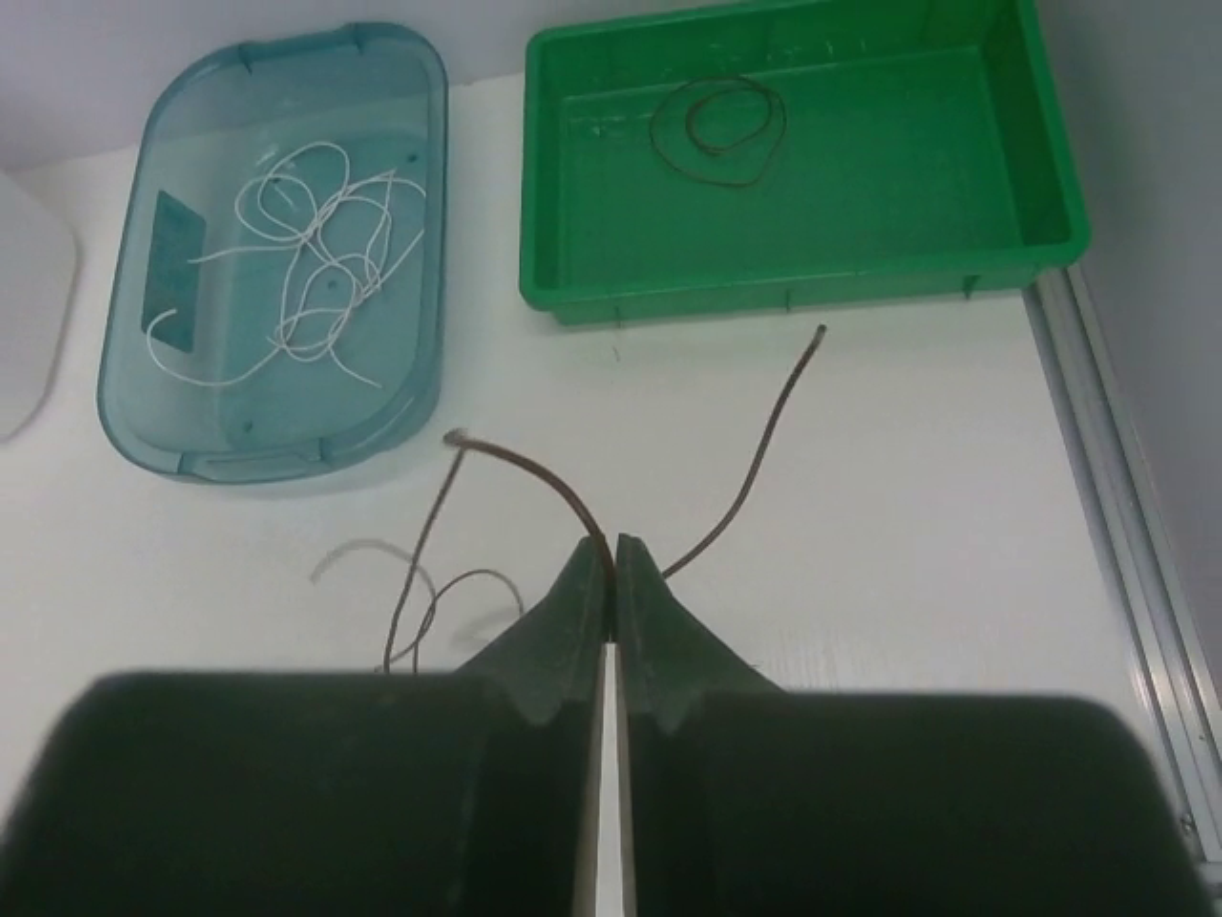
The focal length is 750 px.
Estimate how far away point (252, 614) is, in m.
0.540
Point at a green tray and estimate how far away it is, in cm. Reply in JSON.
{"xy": [919, 176], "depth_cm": 57.4}
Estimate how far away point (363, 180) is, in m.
0.645
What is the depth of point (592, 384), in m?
0.558
